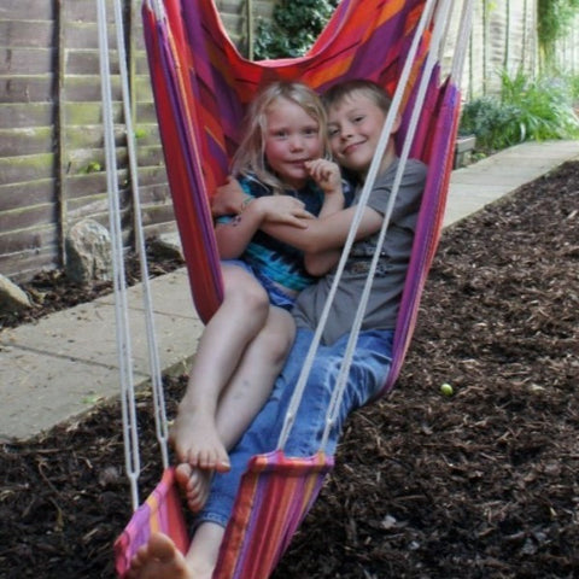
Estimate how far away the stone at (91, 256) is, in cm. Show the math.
Edges: (87, 218), (87, 286)
True size ≈ 29.5 cm
Apparent size = 286 − 218 = 68 px
Focal length ≈ 990 px
Distance = focal length × true size / apparent size = 990 × 29.5 / 68 = 429.5 cm
